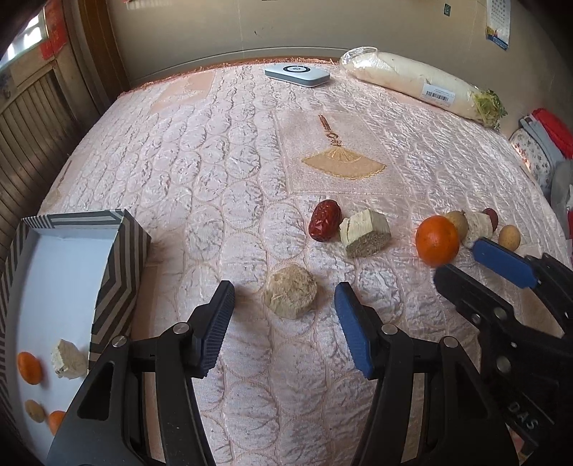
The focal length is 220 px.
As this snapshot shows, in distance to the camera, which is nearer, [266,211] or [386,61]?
[266,211]

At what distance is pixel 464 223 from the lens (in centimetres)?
12.5

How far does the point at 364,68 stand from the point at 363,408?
40.0 cm

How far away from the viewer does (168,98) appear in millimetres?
275

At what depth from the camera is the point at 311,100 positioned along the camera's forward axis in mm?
243

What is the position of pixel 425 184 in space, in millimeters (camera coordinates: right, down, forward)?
(131, -46, 170)

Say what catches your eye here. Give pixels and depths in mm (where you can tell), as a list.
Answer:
- pale cut chunk (364, 233): 116 mm
- red date (324, 225): 133 mm
- striped box (123, 251): 107 mm
- round beige chunk (291, 295): 109 mm
- wooden panelled wall (24, 136)

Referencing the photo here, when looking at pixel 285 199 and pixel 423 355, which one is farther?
pixel 285 199

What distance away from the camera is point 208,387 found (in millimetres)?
95

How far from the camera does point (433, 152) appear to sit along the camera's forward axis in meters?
0.195

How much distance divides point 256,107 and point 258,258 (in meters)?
0.196

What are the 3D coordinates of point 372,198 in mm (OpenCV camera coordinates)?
(69, -28, 161)

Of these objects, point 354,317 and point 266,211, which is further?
point 266,211

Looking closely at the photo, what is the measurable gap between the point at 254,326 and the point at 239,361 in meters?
0.022

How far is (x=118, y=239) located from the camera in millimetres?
102

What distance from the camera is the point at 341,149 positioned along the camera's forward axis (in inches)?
7.51

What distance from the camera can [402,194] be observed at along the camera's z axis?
0.535ft

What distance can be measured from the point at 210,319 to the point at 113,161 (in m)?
0.243
